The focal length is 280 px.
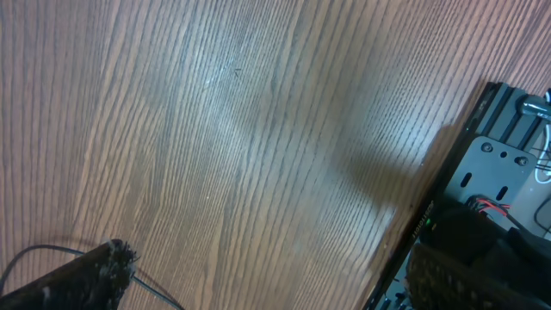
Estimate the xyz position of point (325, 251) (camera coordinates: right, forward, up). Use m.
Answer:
(0.063, 0.331, -0.115)

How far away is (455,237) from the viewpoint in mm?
208

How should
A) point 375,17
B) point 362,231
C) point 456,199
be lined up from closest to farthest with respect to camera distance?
1. point 375,17
2. point 456,199
3. point 362,231

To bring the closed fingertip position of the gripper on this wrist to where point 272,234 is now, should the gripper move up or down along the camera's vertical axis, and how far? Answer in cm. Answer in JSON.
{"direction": "down", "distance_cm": 6.0}

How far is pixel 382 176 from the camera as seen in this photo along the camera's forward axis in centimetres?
30.5

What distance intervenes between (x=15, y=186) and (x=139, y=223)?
146mm

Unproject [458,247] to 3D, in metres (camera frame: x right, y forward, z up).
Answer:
(0.130, 0.194, -0.066)

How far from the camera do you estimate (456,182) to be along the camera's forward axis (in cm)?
29.0

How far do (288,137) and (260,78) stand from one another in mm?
67

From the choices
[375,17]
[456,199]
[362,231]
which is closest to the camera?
[375,17]

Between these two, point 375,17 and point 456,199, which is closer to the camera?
point 375,17

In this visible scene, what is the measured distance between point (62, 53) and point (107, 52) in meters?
0.05

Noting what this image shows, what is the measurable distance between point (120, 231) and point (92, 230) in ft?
0.11

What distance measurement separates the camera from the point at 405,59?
273 mm

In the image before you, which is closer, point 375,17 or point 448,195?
point 375,17

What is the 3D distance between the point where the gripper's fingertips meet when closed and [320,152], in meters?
0.21

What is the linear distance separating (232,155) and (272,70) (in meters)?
0.10

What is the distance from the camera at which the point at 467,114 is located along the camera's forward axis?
284 millimetres

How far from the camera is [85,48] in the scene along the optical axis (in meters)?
0.28

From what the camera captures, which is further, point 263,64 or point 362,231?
point 362,231

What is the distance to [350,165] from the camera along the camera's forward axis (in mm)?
303

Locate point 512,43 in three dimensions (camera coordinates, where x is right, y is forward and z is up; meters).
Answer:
(0.230, 0.266, 0.106)

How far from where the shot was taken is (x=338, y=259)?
33.4 cm

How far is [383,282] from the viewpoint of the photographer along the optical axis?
327 millimetres

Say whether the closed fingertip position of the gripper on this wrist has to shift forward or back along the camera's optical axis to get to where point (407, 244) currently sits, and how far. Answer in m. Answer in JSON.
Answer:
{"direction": "forward", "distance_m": 0.164}

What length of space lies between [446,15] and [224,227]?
1.037 ft

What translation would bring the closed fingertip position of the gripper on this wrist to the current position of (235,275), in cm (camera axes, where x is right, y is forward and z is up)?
(-4.6, 24.8, -11.6)
